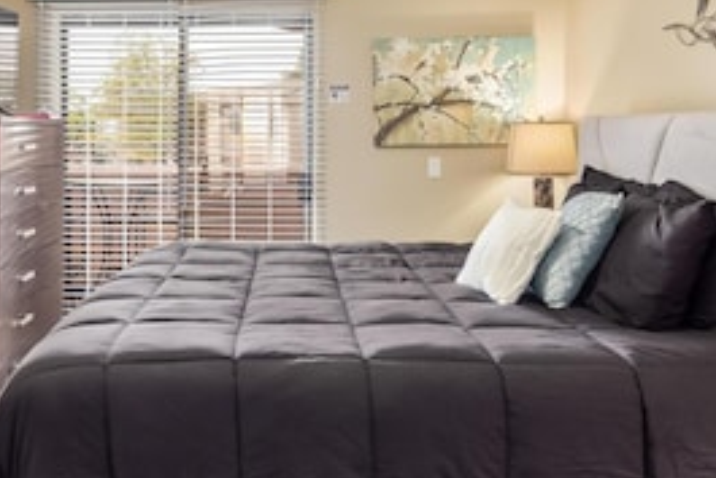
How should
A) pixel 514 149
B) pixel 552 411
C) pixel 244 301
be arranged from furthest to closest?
pixel 514 149, pixel 244 301, pixel 552 411

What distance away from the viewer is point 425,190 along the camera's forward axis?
173 inches

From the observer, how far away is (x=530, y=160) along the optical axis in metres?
4.00

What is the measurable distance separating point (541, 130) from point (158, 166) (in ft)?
7.03

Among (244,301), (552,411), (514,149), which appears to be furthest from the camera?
(514,149)

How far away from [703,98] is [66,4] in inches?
130

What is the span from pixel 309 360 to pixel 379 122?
259 cm

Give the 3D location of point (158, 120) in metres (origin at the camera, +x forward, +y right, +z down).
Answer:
(4.32, -1.18, -0.70)

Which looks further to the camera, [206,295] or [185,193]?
[185,193]

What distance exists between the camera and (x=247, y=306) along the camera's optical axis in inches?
94.6

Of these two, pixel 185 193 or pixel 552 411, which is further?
pixel 185 193

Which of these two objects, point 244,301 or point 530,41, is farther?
point 530,41

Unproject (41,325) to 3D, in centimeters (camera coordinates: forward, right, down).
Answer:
(394, -166, 44)

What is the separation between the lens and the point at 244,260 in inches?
121

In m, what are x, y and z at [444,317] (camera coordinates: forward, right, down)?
(2.33, 0.24, 0.21)

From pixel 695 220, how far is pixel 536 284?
54 centimetres

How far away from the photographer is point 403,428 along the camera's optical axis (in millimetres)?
1855

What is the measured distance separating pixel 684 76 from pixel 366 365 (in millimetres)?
1991

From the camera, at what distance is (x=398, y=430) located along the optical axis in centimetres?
185

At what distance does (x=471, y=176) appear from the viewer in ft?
14.4

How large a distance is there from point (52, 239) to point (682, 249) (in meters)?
3.07

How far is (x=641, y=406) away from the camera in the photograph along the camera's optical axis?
1.92 metres

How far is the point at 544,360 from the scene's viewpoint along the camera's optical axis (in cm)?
196
